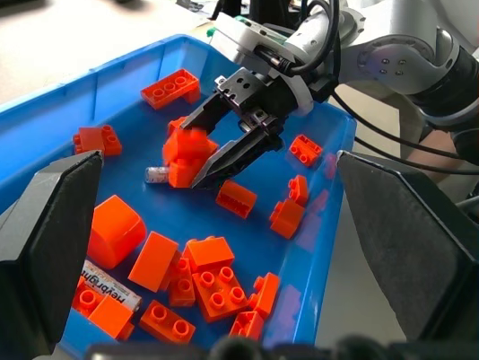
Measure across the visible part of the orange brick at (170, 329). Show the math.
True span ≈ 2.8 cm
Opposite edges: (145, 312), (188, 341)
Span in pixels = sqrt((188 - 145)^2 + (341 - 312)^2) = 52 px
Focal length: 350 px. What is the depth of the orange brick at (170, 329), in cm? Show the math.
Distance = focal length * true span / span in pixels = 350 * 2.8 / 52 = 18.8 cm
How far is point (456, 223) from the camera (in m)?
0.06
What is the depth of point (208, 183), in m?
0.28
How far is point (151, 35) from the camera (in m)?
0.54
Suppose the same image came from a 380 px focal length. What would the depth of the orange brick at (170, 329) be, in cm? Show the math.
Distance = focal length * true span / span in pixels = 380 * 2.8 / 52 = 20.5 cm
